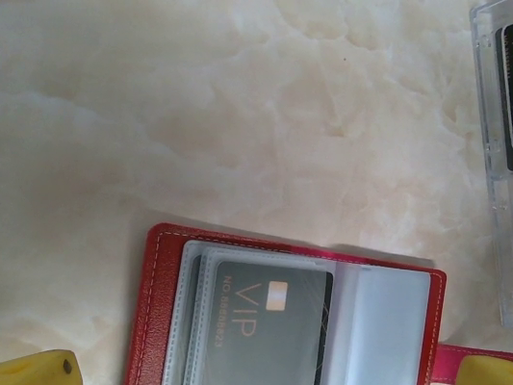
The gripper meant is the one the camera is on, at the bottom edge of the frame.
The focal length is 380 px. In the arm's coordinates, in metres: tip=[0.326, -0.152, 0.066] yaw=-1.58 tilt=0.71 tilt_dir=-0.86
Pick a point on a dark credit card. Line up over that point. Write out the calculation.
Dark credit card: pixel (268, 324)
Going straight down, the gripper lands at: (195, 330)
Error right in the image: about 0.028 m
Error up in the image: about -0.001 m
Image right, in the arm's axes = (cos(yaw), sin(yaw)) = (cos(-1.58), sin(-1.58)) = (-0.009, -1.000)
Image up, in the arm's axes = (-sin(yaw), cos(yaw)) = (1.000, -0.009)
Move = error right * image right + error up * image up = 0.028 * (-0.009, -1.000) + (-0.001) * (1.000, -0.009) = (-0.001, -0.028) m
Goal = tip + move = (0.326, -0.152) + (-0.001, -0.028) = (0.325, -0.180) m
Distance to move = sqrt((-0.001)^2 + (-0.028)^2) = 0.028 m
Lined up to begin with (within 0.02 m)? 0.028 >= 0.02, so no
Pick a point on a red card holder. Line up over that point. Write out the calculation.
Red card holder: pixel (167, 240)
Going straight down, the gripper lands at: (195, 330)
Error right in the image: about -0.009 m
Error up in the image: about 0.032 m
Image right, in the arm's axes = (cos(yaw), sin(yaw)) = (cos(-1.58), sin(-1.58)) = (-0.009, -1.000)
Image up, in the arm's axes = (-sin(yaw), cos(yaw)) = (1.000, -0.009)
Move = error right * image right + error up * image up = -0.009 * (-0.009, -1.000) + 0.032 * (1.000, -0.009) = (0.032, 0.009) m
Goal = tip + move = (0.326, -0.152) + (0.032, 0.009) = (0.358, -0.143) m
Distance to move = sqrt(0.032^2 + 0.009^2) = 0.033 m
Lined up to begin with (within 0.02 m)? 0.033 >= 0.02, so no
